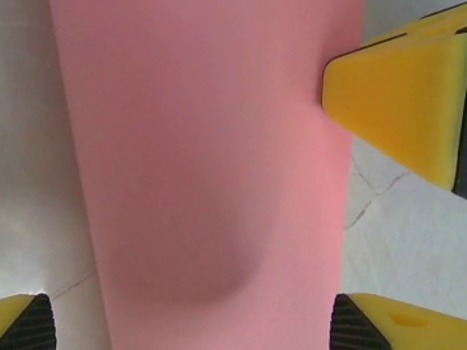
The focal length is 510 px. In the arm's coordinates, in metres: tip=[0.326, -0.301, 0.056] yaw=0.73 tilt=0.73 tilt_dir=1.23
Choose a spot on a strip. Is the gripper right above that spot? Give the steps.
Strip: pixel (196, 72)
Where the gripper would land: (96, 261)
Offset right in the picture ≈ 0.024 m
Offset up in the picture ≈ 0.044 m
Picture right, in the arm's axes = (cos(yaw), sin(yaw)) = (cos(0.73), sin(0.73)) = (0.745, 0.667)
Picture up, in the arm's axes = (-sin(yaw), cos(yaw)) = (-0.667, 0.745)
Move = offset right × picture right + offset up × picture up = 0.024 × (0.745, 0.667) + 0.044 × (-0.667, 0.745) = (-0.011, 0.049) m
New position = tip + move = (0.326, -0.301) + (-0.011, 0.049) = (0.315, -0.252) m
Length of the move = √((-0.011)² + 0.049²) = 0.050 m
Lined up (within 0.02 m)? 0.050 ≥ 0.02, so no
